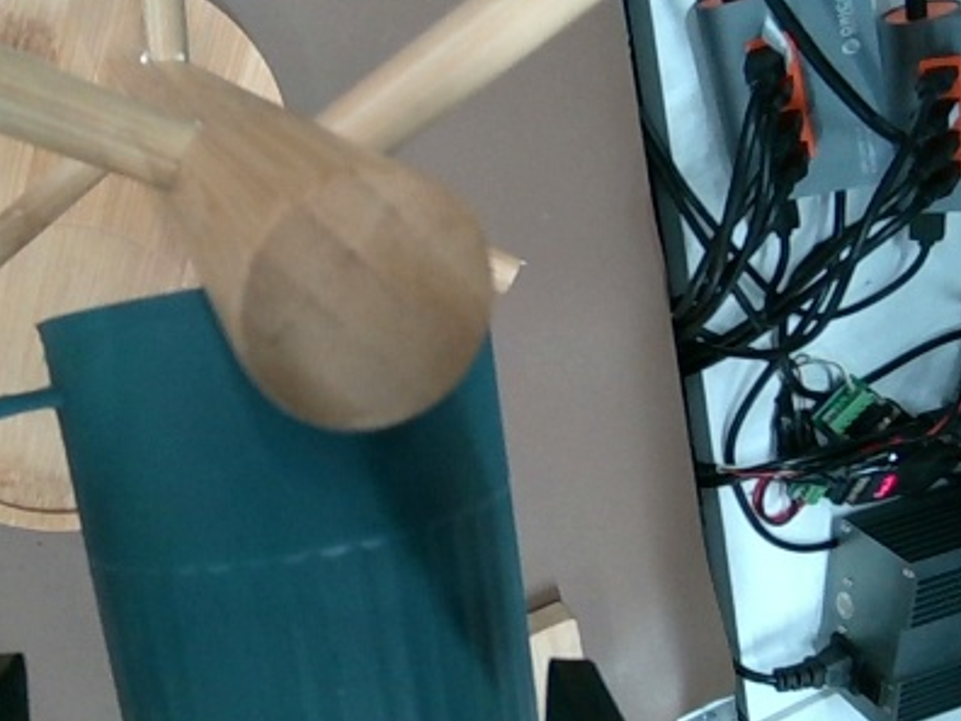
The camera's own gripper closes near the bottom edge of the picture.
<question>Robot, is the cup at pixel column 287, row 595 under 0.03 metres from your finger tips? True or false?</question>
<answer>false</answer>
